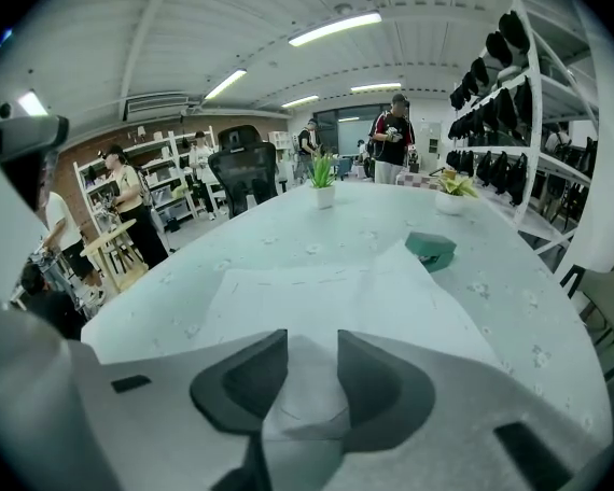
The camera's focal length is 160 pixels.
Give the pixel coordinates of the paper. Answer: (320, 288)
